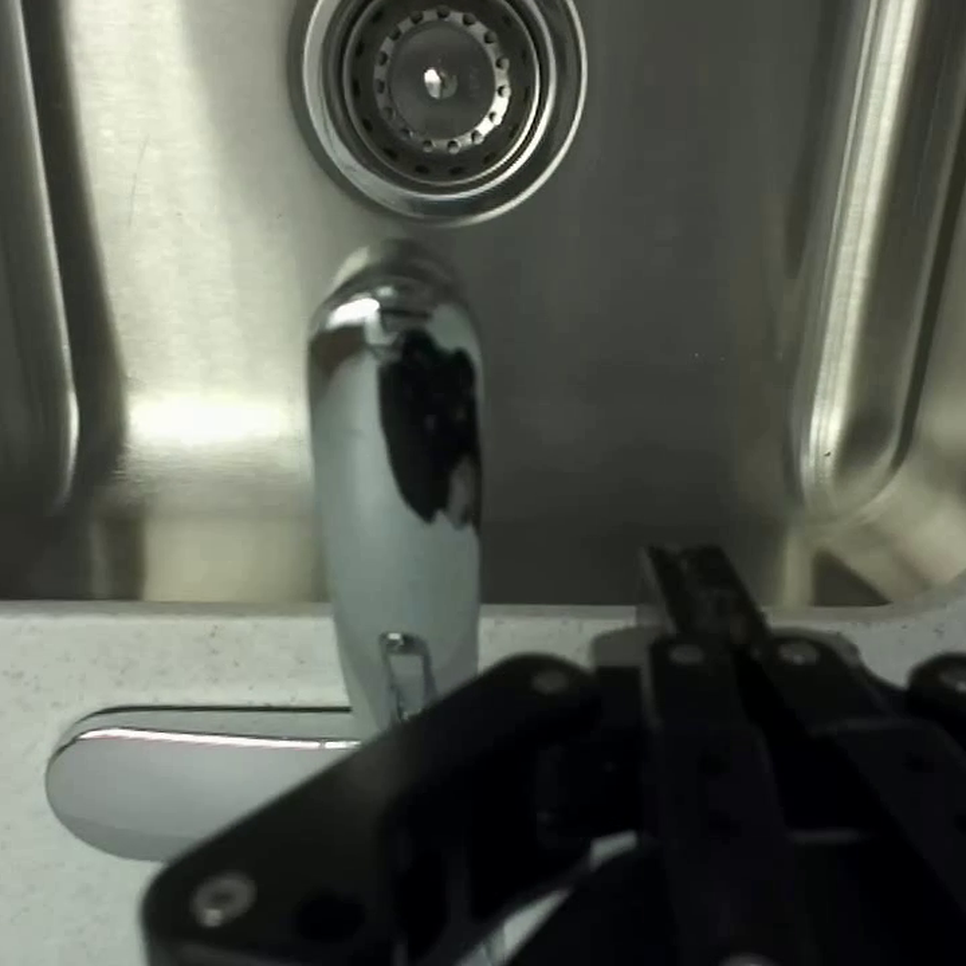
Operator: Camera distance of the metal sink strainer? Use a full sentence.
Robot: The metal sink strainer lies at roughly 418 mm from the camera.
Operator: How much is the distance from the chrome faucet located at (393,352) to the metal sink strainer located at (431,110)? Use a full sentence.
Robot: In the real scene, the chrome faucet located at (393,352) and the metal sink strainer located at (431,110) are separated by 317 mm, point to point.
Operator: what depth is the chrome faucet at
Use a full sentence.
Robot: The chrome faucet sits 135 mm from the camera.
